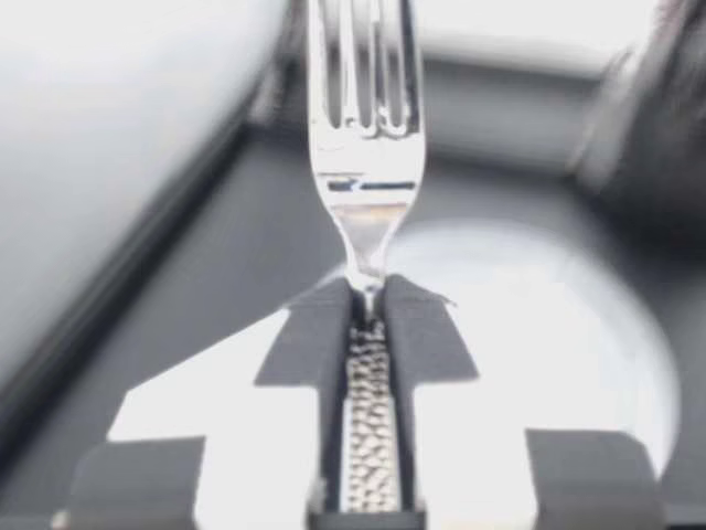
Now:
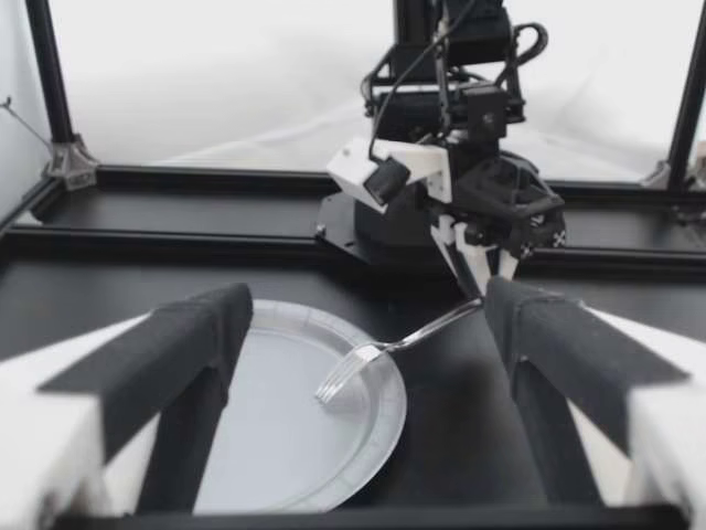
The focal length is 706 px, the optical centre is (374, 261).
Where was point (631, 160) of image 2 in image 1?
out of view
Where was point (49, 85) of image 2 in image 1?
out of view
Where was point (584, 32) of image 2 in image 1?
out of view
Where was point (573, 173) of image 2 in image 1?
out of view
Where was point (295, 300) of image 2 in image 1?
[548, 241]
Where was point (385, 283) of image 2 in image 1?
[655, 230]
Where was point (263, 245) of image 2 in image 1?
[512, 164]
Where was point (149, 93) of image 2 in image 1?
out of view
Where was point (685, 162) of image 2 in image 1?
out of view
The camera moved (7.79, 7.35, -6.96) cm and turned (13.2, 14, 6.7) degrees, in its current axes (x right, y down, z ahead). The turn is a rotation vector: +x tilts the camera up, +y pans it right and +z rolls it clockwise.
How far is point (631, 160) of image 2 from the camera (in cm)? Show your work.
In image 1: out of view, so can't triangulate
Estimated depth ≈ 91.0 cm
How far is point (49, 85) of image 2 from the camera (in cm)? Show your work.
In image 1: out of view, so can't triangulate
Estimated depth ≈ 83.0 cm
